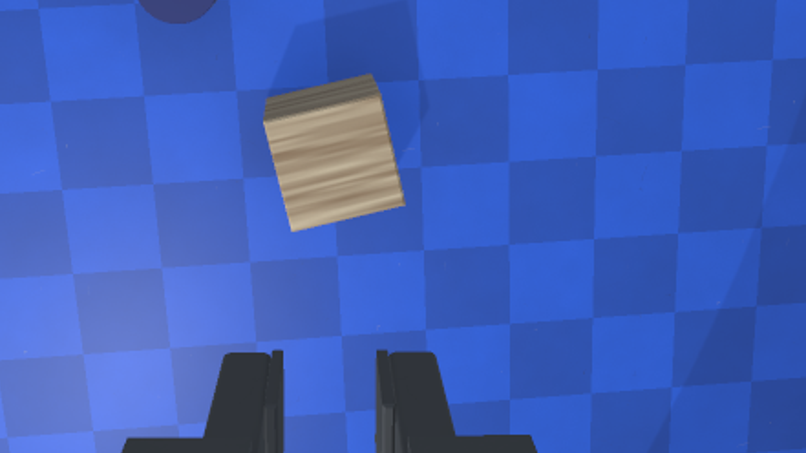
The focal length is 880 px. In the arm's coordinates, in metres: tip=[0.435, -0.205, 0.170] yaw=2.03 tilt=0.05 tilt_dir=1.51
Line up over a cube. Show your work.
Cube: pixel (333, 152)
Spot straight below the gripper: (310, 136)
Offset right in the image ≈ 0.009 m
Offset up in the image ≈ -0.007 m
Image right, in the arm's axes = (cos(yaw), sin(yaw)) = (cos(2.03), sin(2.03)) = (-0.443, 0.896)
Image up, in the arm's axes = (-sin(yaw), cos(yaw)) = (-0.896, -0.443)
Move = offset right · image right + offset up · image up = 0.009 · (-0.443, 0.896) + (-0.007) · (-0.896, -0.443) = (0.002, 0.011) m
Goal = tip + move = (0.435, -0.205) + (0.002, 0.011) = (0.437, -0.194) m
Distance to move = √(0.002² + 0.011²) = 0.011 m
Already lined up (within 0.02 m)? 0.011 < 0.02, so yes
